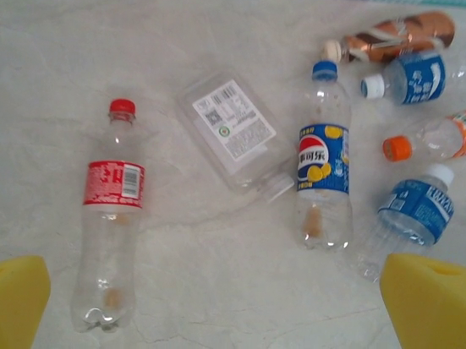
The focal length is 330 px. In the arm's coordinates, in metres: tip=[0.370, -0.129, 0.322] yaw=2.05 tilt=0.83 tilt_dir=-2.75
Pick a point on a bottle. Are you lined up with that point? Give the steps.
Bottle: pixel (324, 209)
Spot straight below the gripper: (189, 275)
Gap right in the picture ≈ 0.140 m
Gap up in the picture ≈ 0.065 m
Picture right, in the arm's axes = (cos(yaw), sin(yaw)) = (cos(2.05), sin(2.05)) = (-0.461, 0.887)
Picture up, in the arm's axes = (-sin(yaw), cos(yaw)) = (-0.887, -0.461)
Move = gap right × picture right + gap up × picture up = 0.140 × (-0.461, 0.887) + 0.065 × (-0.887, -0.461) = (-0.122, 0.094) m
Target = tip + move = (0.370, -0.129) + (-0.122, 0.094) = (0.248, -0.035) m
Distance to move = √((-0.122)² + 0.094²) = 0.154 m
Lined up (within 0.02 m)? 0.154 ≥ 0.02, so no
